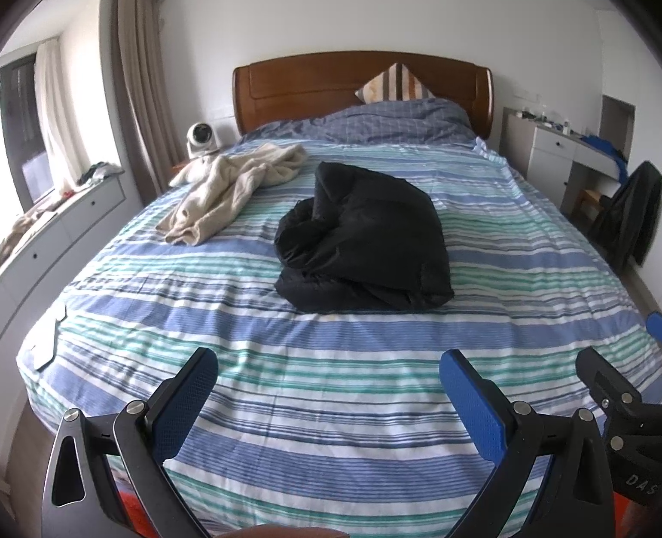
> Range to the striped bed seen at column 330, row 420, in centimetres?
~25.7 centimetres
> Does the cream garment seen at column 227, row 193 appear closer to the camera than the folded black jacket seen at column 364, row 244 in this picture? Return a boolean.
false
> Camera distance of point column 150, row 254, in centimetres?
~52.6 centimetres
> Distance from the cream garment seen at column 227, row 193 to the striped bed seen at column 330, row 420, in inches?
~25.7 inches
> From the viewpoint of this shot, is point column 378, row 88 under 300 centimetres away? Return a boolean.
true
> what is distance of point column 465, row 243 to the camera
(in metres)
~0.533 metres
